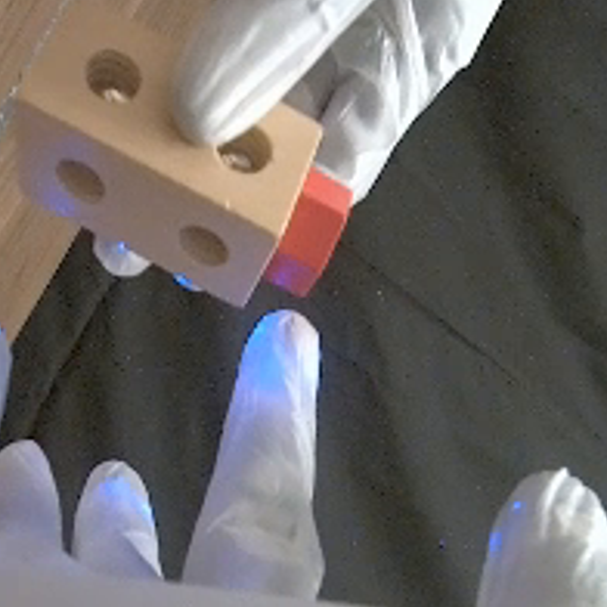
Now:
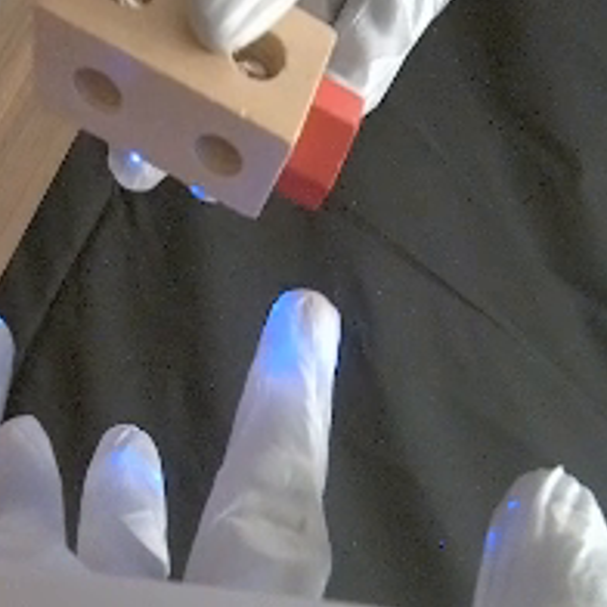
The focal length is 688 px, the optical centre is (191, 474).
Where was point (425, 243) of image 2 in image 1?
[434, 291]
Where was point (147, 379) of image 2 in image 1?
[167, 413]
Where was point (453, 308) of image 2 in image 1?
[462, 353]
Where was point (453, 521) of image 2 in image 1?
[462, 551]
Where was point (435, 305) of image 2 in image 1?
[444, 349]
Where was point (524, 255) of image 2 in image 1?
[529, 305]
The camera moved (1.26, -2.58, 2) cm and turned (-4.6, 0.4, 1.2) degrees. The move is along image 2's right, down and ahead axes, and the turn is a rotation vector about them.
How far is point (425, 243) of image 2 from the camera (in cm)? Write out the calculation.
Match in image 1: (434, 291)
Lens distortion: small, but non-square pixels can throw off triangulation
Estimated depth ≈ 68.6 cm
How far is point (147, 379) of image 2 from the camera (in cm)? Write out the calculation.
Match in image 1: (167, 413)
Lens distortion: small, but non-square pixels can throw off triangulation
Estimated depth ≈ 65.6 cm
